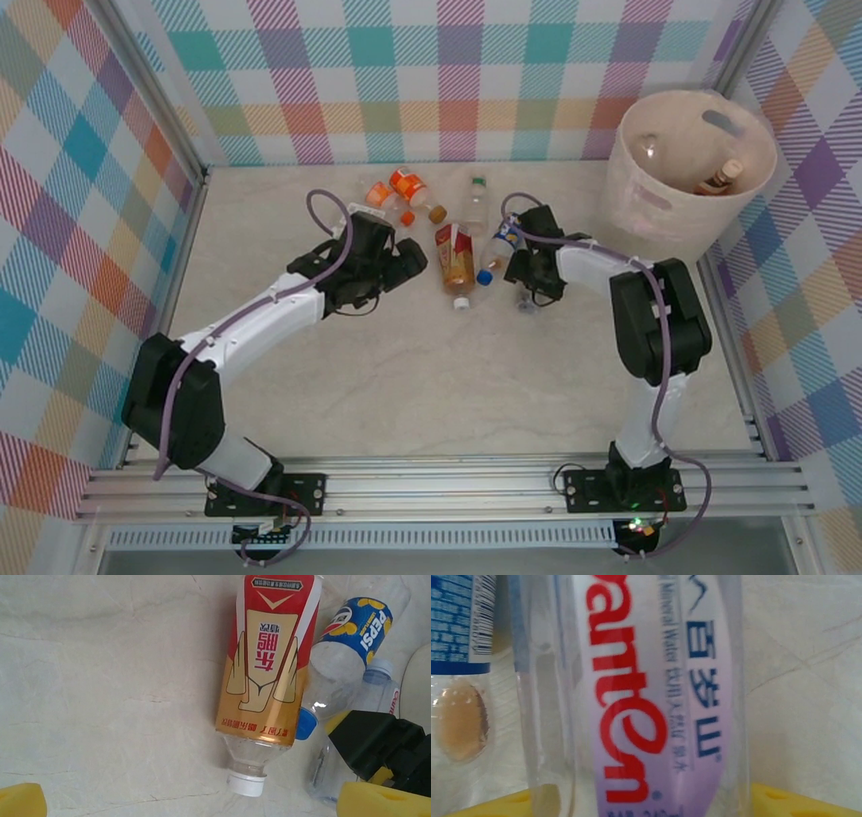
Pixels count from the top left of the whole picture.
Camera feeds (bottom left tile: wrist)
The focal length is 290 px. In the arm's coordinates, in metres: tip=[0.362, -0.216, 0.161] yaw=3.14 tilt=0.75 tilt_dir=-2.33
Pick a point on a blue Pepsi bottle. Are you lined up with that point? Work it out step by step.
Blue Pepsi bottle: pixel (361, 631)
Going straight down, the gripper lands at: (87, 748)
Gap right in the picture ~ 0.246 m
Gap up in the picture ~ 0.101 m
Picture right, in the arm's axes = (cos(yaw), sin(yaw)) = (cos(3.14), sin(3.14)) = (-1.000, 0.002)
Picture up, in the arm's axes = (-sin(yaw), cos(yaw)) = (-0.002, -1.000)
Move = gap right * picture right + gap up * picture up = 0.246 * (-1.000, 0.002) + 0.101 * (-0.002, -1.000) = (-0.246, -0.101) m
New position = tip + move = (0.362, -0.216) + (-0.246, -0.101) = (0.116, -0.317) m
Distance to move = sqrt((-0.246)**2 + (-0.101)**2) = 0.266 m
Lined up (within 0.02 m)? 0.266 >= 0.02, so no
